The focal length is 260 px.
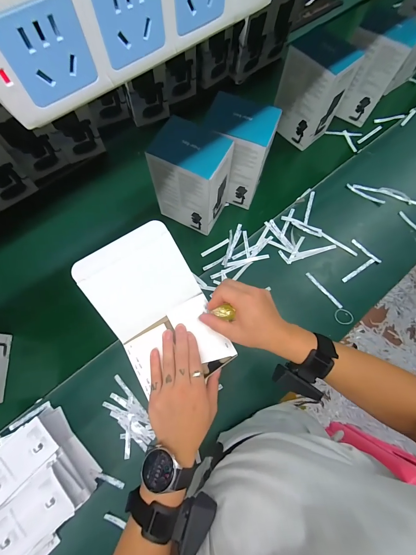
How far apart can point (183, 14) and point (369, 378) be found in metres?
0.42

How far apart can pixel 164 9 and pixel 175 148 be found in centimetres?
41.7

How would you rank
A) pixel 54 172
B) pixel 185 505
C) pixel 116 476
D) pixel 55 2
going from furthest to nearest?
pixel 54 172
pixel 116 476
pixel 185 505
pixel 55 2

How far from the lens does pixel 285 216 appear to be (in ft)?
2.40

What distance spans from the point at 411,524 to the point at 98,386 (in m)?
0.56

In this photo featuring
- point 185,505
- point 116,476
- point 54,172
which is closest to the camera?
point 185,505

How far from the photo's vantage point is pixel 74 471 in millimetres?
511

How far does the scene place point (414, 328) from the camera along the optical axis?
4.448ft

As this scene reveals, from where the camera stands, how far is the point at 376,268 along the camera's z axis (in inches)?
27.36

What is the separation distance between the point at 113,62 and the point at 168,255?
28.2 cm

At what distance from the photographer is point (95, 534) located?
0.55 m

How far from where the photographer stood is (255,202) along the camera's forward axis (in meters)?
0.77

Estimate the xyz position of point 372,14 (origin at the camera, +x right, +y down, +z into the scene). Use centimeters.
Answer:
(45.0, -72.1, 71.2)

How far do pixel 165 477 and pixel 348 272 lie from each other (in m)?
0.63

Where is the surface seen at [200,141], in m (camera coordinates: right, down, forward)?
(-0.015, -0.278, 0.532)

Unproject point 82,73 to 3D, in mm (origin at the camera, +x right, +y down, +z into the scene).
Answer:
(-61, -98, 125)

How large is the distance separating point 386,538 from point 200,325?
286mm

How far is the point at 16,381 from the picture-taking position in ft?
2.22

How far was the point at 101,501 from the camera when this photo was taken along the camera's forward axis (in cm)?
57.2

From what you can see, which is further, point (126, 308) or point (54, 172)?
point (54, 172)

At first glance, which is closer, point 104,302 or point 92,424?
point 104,302

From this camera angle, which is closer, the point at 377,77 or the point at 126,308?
the point at 126,308

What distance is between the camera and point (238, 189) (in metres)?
0.69
